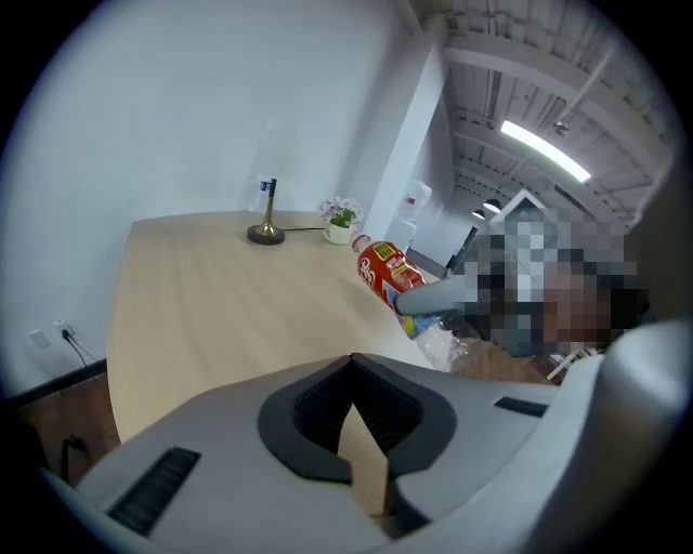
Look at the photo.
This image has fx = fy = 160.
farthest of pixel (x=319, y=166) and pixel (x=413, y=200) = pixel (x=413, y=200)
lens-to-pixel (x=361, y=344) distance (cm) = 28.6
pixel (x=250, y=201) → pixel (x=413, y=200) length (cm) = 154.6
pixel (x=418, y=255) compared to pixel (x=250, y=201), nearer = pixel (x=250, y=201)
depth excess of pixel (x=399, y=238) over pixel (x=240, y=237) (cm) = 131.0
